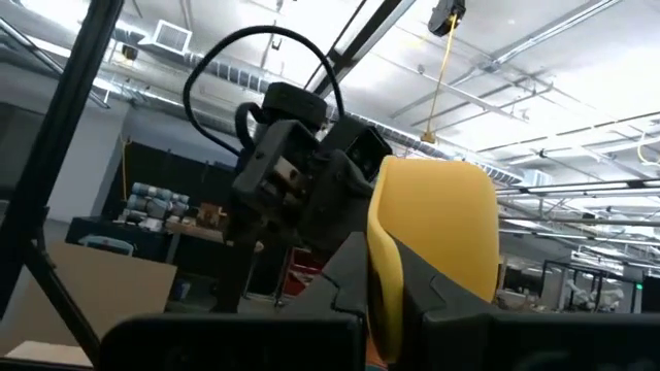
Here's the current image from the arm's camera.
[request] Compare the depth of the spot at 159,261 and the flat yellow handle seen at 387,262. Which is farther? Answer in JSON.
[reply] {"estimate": "spot at 159,261"}
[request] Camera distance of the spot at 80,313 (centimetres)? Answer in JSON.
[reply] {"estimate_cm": 56.1}
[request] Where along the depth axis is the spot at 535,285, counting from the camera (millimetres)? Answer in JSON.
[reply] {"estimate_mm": 4683}
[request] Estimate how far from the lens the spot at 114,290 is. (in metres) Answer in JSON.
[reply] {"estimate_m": 2.075}
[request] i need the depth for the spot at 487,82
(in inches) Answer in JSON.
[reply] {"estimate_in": 131.5}
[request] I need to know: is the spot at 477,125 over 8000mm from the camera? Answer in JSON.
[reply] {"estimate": false}
